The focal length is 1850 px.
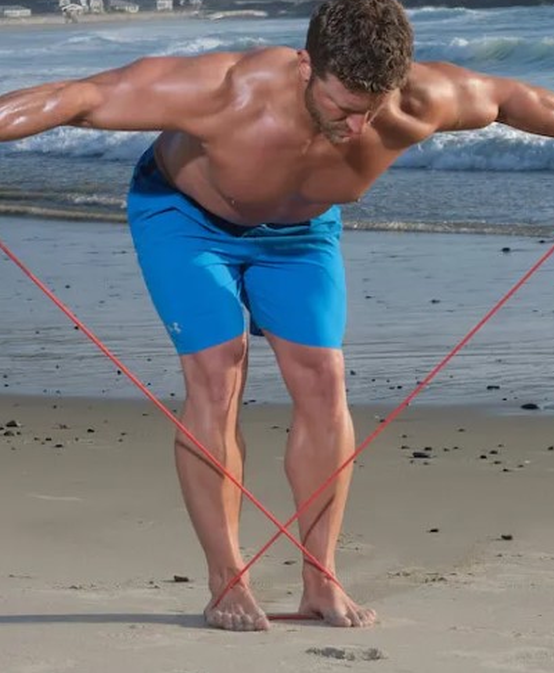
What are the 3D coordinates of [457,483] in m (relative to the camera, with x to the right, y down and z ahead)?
(0.64, 0.52, 6.53)

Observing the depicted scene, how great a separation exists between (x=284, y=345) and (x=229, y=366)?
0.50 ft

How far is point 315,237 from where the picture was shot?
15.5ft

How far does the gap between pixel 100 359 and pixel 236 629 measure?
15.6 feet

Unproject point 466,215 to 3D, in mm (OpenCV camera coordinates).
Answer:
(1526, -978, 14919)

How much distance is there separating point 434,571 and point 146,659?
135cm

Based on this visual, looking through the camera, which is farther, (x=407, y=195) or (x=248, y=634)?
(x=407, y=195)

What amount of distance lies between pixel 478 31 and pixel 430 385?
37.0 m

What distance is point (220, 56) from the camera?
4519mm

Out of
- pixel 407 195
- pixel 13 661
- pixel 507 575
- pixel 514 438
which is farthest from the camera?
pixel 407 195

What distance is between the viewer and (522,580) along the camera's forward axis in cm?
509

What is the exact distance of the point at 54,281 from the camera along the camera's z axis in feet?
38.0

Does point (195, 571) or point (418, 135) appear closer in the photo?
point (418, 135)

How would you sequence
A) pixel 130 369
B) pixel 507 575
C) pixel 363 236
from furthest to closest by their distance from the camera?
pixel 363 236
pixel 130 369
pixel 507 575

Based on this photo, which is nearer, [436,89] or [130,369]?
[436,89]

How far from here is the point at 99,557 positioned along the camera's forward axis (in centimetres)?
547

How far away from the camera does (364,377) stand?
337 inches

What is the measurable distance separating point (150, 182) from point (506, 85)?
0.93 metres

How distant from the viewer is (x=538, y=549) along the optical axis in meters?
5.54

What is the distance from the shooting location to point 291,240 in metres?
4.70

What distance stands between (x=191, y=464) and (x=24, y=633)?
0.64 m

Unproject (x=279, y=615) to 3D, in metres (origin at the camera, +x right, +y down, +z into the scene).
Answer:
(0.01, 0.73, 4.85)

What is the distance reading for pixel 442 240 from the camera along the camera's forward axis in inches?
520
